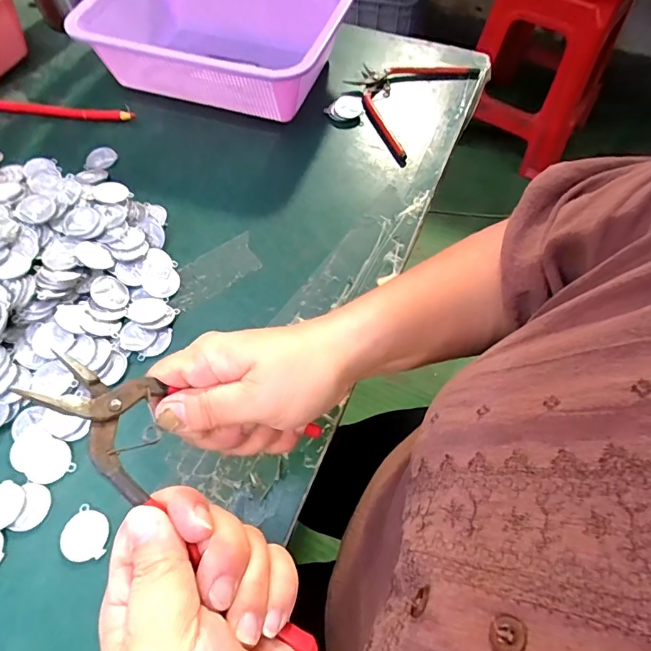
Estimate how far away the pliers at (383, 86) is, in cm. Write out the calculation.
Opposite edges: (479, 69), (399, 166)
Physical size across the line of sight: about 13.8 cm
Apparent size = sqrt((479 - 399)^2 + (166 - 69)^2) = 126 px
Focal length: about 450 px
Depth = focal length * physical size / apparent size = 450 * 13.8 / 126 = 49.3 cm
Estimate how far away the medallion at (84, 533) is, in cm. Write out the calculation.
Opposite edges: (84, 503), (84, 562)
Physical size across the line of sight: about 3.8 cm
Apparent size = 562 - 503 = 59 px
Depth = focal length * physical size / apparent size = 450 * 3.8 / 59 = 29.0 cm
